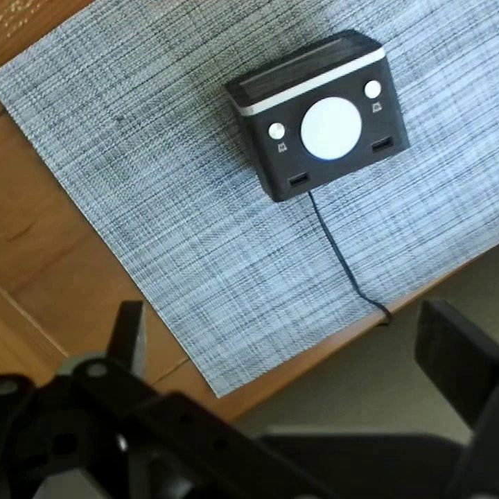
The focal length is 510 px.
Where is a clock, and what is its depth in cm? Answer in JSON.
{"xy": [323, 120], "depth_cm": 33.0}
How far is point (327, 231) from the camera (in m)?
0.424
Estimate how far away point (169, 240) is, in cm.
43.1
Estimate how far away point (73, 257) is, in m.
0.434
